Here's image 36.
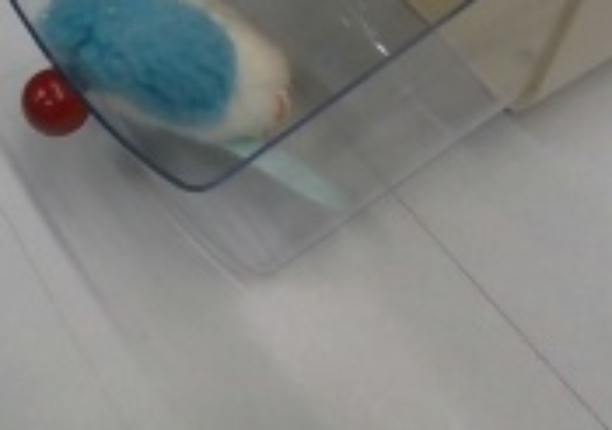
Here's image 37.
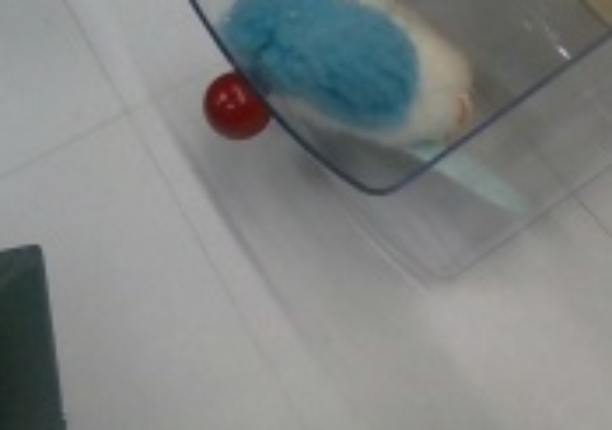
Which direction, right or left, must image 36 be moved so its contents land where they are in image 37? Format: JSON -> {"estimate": "right"}
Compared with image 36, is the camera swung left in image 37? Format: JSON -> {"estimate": "yes"}
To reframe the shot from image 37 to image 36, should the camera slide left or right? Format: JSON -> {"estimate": "right"}
